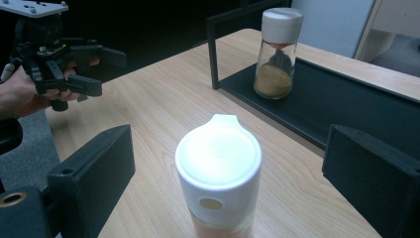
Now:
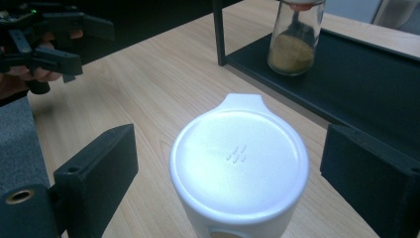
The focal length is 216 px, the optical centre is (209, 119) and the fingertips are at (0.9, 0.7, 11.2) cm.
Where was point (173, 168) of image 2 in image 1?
[177, 161]
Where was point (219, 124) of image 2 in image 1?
[207, 135]
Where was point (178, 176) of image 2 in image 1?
[181, 165]
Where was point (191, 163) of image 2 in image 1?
[189, 158]
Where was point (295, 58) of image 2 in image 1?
[275, 84]
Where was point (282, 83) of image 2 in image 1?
[265, 106]
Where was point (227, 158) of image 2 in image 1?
[212, 155]
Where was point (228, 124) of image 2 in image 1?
[213, 135]
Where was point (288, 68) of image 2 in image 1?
[270, 93]
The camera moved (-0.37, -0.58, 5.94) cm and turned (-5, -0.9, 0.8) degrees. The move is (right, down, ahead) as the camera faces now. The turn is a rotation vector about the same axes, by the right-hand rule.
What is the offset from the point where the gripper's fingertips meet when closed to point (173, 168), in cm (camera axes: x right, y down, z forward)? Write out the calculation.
Same point in image 1: (177, 161)
Lens distortion: small
With the camera's turn undone = (177, 161) rotated by (5, 0.9, -0.8) degrees = (181, 142)
Shift in y = 142 - 168 = -26 px
Pixels from centre = 142 - 119 = 23 px
Depth = (focal length × move down - pixels from centre × move ahead) / shift = (216 × (-0.58) - 23 × 5.94) / (-26) = (-125.28 - 136.62) / (-26) = -261.9 / (-26) = 10.1 cm
Right of the camera = (x - centre x) × depth / focal length = (173 - 209) × 10.1 / 216 = -1.7 cm
Down from the camera = (y - centre y) × depth / focal length = (168 - 119) × 10.1 / 216 = 2.3 cm
Offset = (right, down, depth) - fingertips = (-1.7, 2.3, 10.1) - (0.9, 0.7, 11.2) = (-2.6, 1.6, -1.1) cm
Between the fingers? maybe
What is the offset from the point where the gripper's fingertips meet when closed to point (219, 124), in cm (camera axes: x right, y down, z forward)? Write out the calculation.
Same point in image 1: (207, 135)
Lens distortion: small
With the camera's turn undone = (207, 135) rotated by (5, 0.9, -0.8) degrees = (210, 116)
Shift in x = 210 - 219 = -9 px, too small to triangulate
Estimated depth ≈ 11.5 cm
Right of the camera = (x - centre x) × depth / focal length = (219 - 209) × 11.5 / 216 = 0.5 cm
Down from the camera = (y - centre y) × depth / focal length = (124 - 119) × 11.5 / 216 = 0.3 cm
Offset = (right, down, depth) - fingertips = (0.5, 0.3, 11.5) - (0.9, 0.7, 11.2) = (-0.4, -0.4, 0.3) cm
Between the fingers? yes
